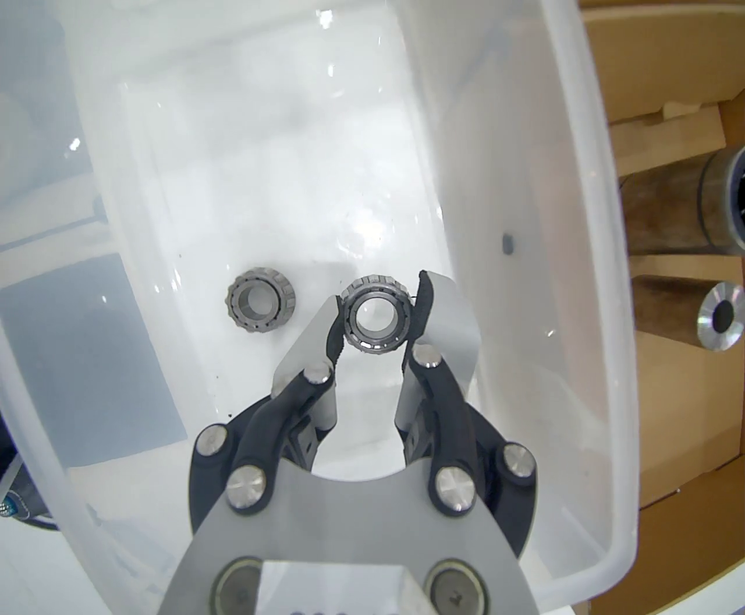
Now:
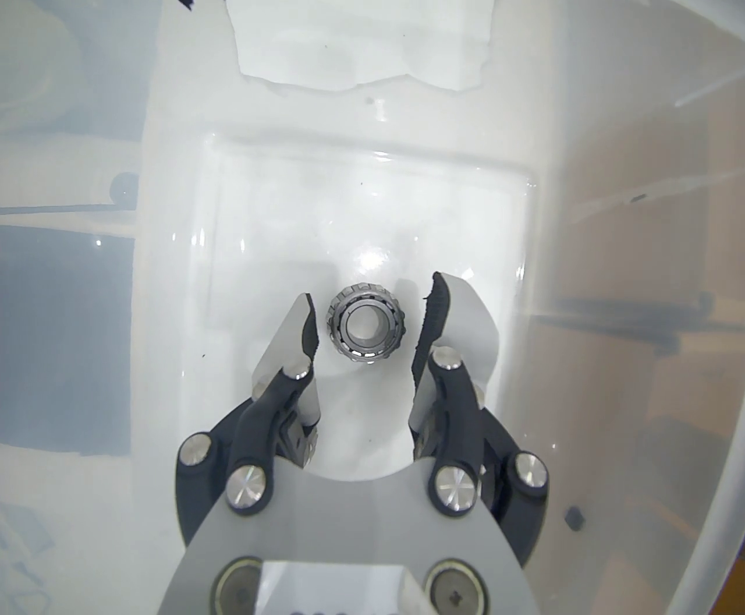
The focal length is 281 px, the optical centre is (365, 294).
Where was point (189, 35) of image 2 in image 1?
[85, 20]
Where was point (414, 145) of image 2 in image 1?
[277, 15]
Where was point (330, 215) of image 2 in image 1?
[231, 100]
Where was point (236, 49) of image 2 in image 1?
[120, 12]
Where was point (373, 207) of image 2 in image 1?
[263, 78]
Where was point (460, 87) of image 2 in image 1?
out of view
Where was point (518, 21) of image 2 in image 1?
out of view
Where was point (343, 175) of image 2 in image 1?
[229, 64]
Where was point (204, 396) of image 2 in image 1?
[192, 288]
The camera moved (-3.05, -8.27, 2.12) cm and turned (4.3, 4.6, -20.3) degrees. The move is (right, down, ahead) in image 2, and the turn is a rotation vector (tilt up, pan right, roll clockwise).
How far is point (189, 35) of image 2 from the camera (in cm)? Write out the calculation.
Match in image 1: (85, 20)
Lens distortion: too large to triangulate
Estimated depth ≈ 12.8 cm
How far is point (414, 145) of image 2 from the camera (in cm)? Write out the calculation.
Match in image 1: (277, 15)
Lens distortion: too large to triangulate
Estimated depth ≈ 13.9 cm
